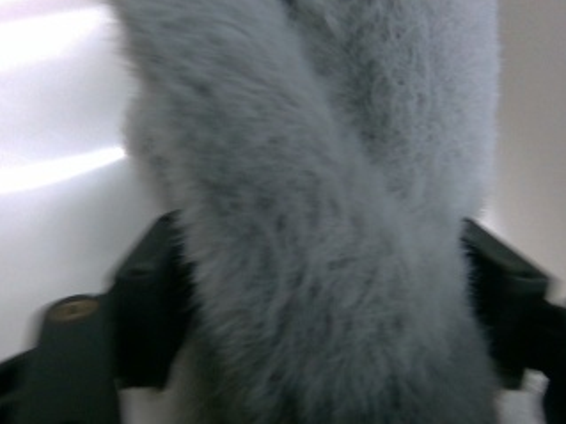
How far off is the spot at x=353, y=91 from whoever took this picture in centimeters? Roughly is fine. Spell it out.
=> Seven centimetres
Which sits closer to the camera, the spot at x=59, y=98 or the spot at x=325, y=80, in this frame?
=> The spot at x=325, y=80
How far is the spot at x=300, y=290 to the spot at x=353, y=91 in centimeters? Roughly is fine. Spell it out.
=> Four centimetres
Tell me the distance from the viewpoint to the spot at x=259, y=190. (Unit: centimeters) Roughly is fine. Spell it out.
=> Six centimetres
I want to know how far the spot at x=73, y=132 is from the camera. (Unit: centimeters) Roughly is fine. Spell it out.
=> Thirteen centimetres
distance camera the spot at x=401, y=196
(Unit: centimeters) Roughly is fine. Spell it out.
=> Seven centimetres
What distance is the spot at x=300, y=290 from the camera at in centimeters? Roughly is fine. Spell it out.
=> Six centimetres
